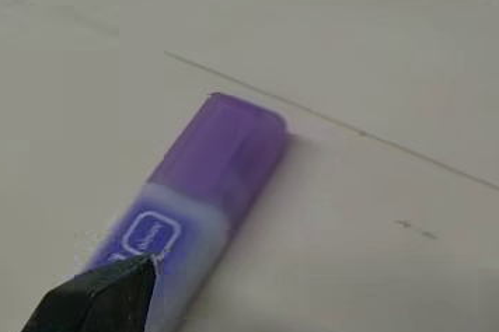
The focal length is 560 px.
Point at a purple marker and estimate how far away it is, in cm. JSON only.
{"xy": [184, 215], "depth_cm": 13.9}
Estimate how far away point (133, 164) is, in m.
0.162
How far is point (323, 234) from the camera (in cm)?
14.8
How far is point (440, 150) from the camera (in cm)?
16.1
